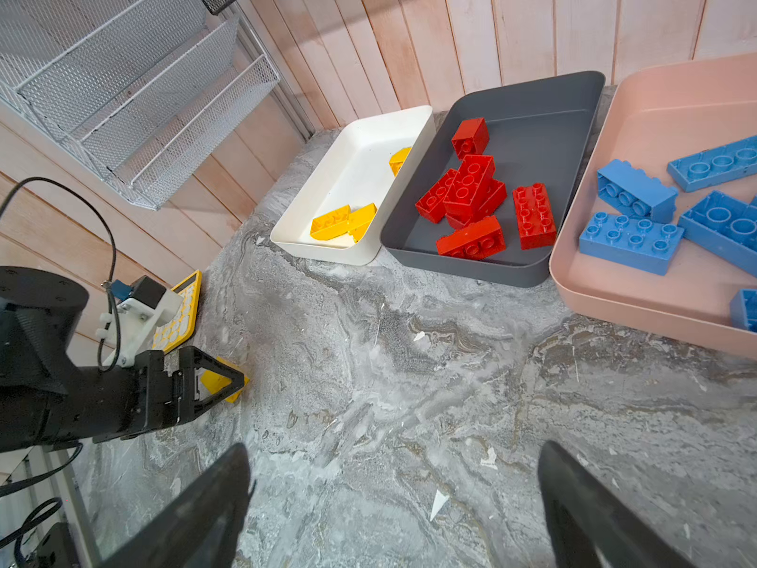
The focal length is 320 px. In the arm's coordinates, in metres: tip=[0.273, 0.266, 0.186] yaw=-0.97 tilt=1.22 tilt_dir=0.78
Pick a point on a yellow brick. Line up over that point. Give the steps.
Yellow brick: pixel (397, 160)
Where the gripper would land: (500, 519)
Error right in the image ~ -0.048 m
Error up in the image ~ 0.395 m
Image right, in the arm's axes = (cos(yaw), sin(yaw)) = (cos(-0.97), sin(-0.97)) = (0.565, -0.825)
Image up, in the arm's axes = (-sin(yaw), cos(yaw)) = (0.825, 0.565)
Move = error right * image right + error up * image up = -0.048 * (0.565, -0.825) + 0.395 * (0.825, 0.565) = (0.299, 0.263) m
New position = tip + move = (0.273, 0.266) + (0.299, 0.263) = (0.572, 0.529) m
Length of the move = sqrt(0.299**2 + 0.263**2) = 0.398 m
Lined up already (within 0.02 m)? 0.398 >= 0.02, so no
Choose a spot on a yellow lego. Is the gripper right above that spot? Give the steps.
Yellow lego: pixel (330, 226)
Where the gripper would land: (500, 519)
Error right in the image ~ -0.161 m
Error up in the image ~ 0.332 m
Image right, in the arm's axes = (cos(yaw), sin(yaw)) = (cos(-0.97), sin(-0.97)) = (0.565, -0.825)
Image up, in the arm's axes = (-sin(yaw), cos(yaw)) = (0.825, 0.565)
Move = error right * image right + error up * image up = -0.161 * (0.565, -0.825) + 0.332 * (0.825, 0.565) = (0.183, 0.320) m
New position = tip + move = (0.273, 0.266) + (0.183, 0.320) = (0.456, 0.586) m
Length of the move = sqrt(0.183**2 + 0.320**2) = 0.369 m
Lined up (within 0.02 m)? 0.369 >= 0.02, so no
